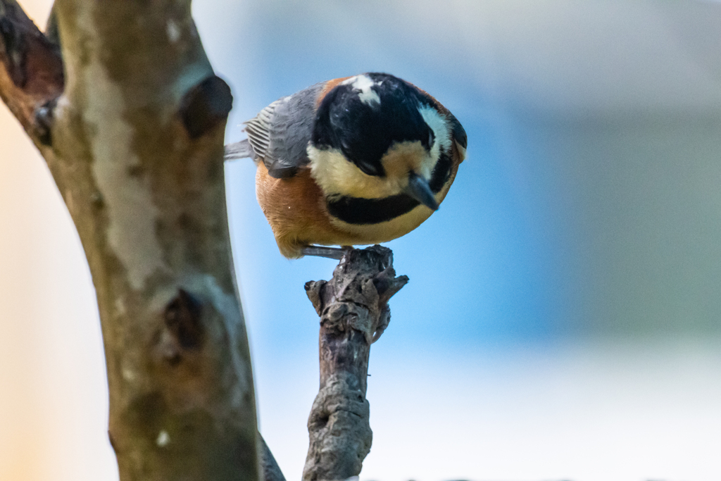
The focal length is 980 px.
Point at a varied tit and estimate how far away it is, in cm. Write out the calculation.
Pixel: (351, 162)
Endpoints: (256, 186), (463, 132)
Size in the image = sqrt((463 - 256)^2 + (186 - 132)^2) = 214 px
Actual size ≈ 5.6 cm
Depth = focal length * actual size / size in the image = 980 * 5.6 / 214 = 25.6 cm
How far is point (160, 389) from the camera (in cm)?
15.0
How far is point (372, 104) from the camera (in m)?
0.23
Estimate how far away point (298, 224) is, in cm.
27.0
